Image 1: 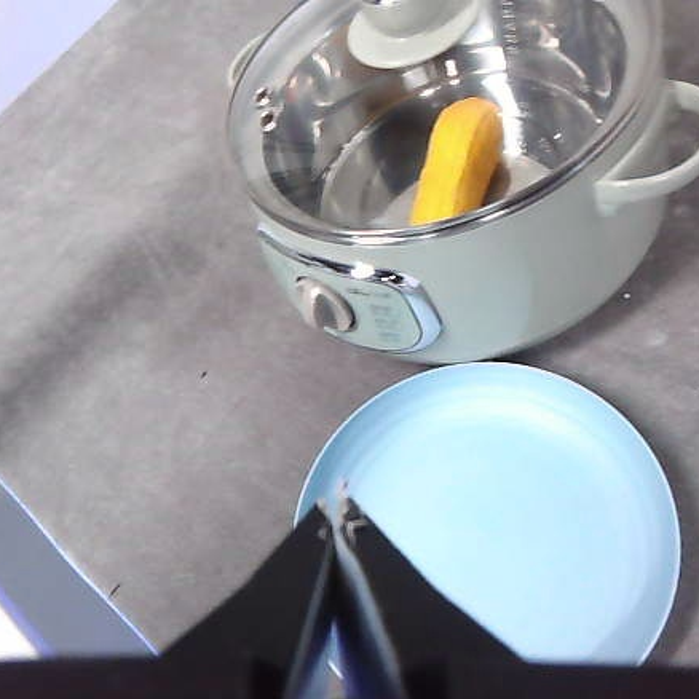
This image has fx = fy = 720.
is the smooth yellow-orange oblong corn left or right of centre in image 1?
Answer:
Right.
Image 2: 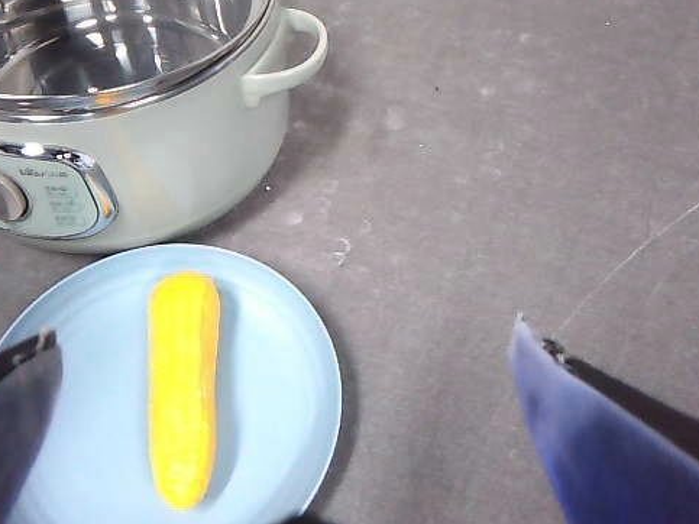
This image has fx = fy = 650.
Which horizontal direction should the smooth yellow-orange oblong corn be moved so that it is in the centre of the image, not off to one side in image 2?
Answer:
Right.
